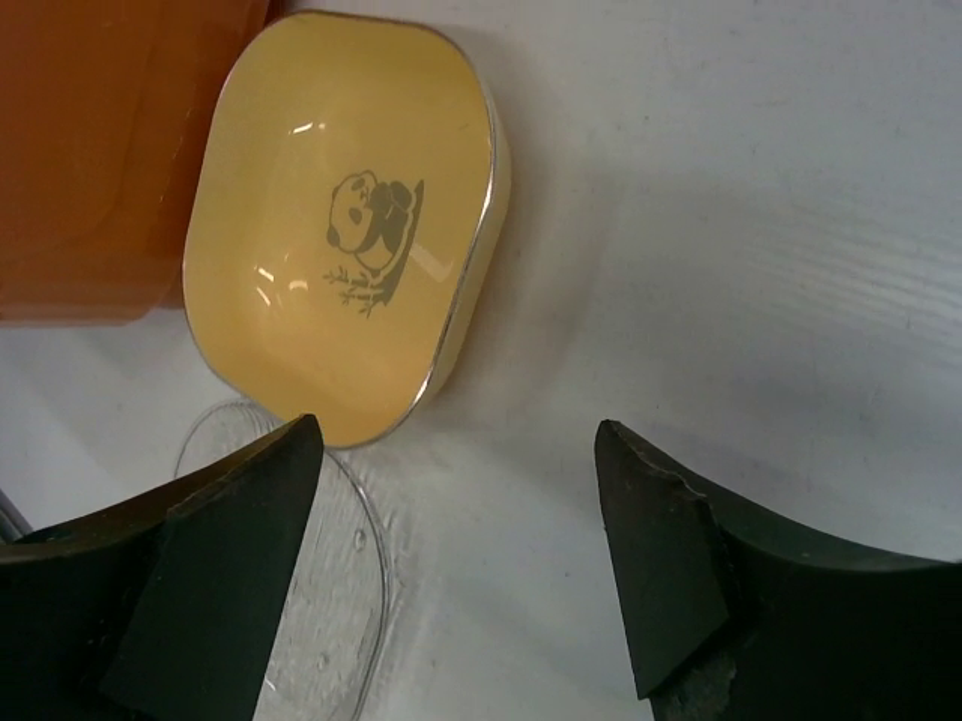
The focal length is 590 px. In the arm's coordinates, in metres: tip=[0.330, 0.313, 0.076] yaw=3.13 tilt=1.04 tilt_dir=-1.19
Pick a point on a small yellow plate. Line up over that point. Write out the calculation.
Small yellow plate: at (352, 203)
Spot straight below the gripper: (558, 423)
Gap right in the picture: about -0.089 m
Gap up in the picture: about 0.088 m
Picture right, in the arm's axes = (cos(yaw), sin(yaw)) = (cos(3.13), sin(3.13)) = (-1.000, 0.012)
Picture up, in the arm's axes = (-sin(yaw), cos(yaw)) = (-0.012, -1.000)
Move = gap right * picture right + gap up * picture up = -0.089 * (-1.000, 0.012) + 0.088 * (-0.012, -1.000) = (0.088, -0.089) m
Goal = tip + move = (0.330, 0.313) + (0.088, -0.089) = (0.418, 0.224) m
Distance to move = sqrt(0.088^2 + (-0.089)^2) = 0.125 m
Lined up to begin with (within 0.02 m)? 0.125 >= 0.02, so no
